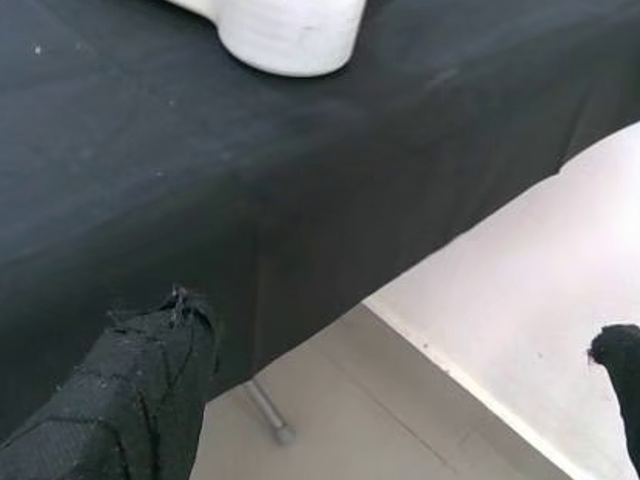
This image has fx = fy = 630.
Please tell me the depth of point (188, 212) as seen from the camera.
21 centimetres

please estimate depth for point (517, 449)
101 centimetres

Point (528, 389) closer than 200 centimetres to the lens? (yes/no)
yes

I'd like to know the distance between point (543, 93) and point (628, 90).
12 centimetres

What's the depth to point (213, 326)?
10 centimetres

Has point (151, 471) got more than 20 centimetres of space between it and the camera? (yes/no)
no

Estimate how far from the lens point (628, 90) is.
42 centimetres

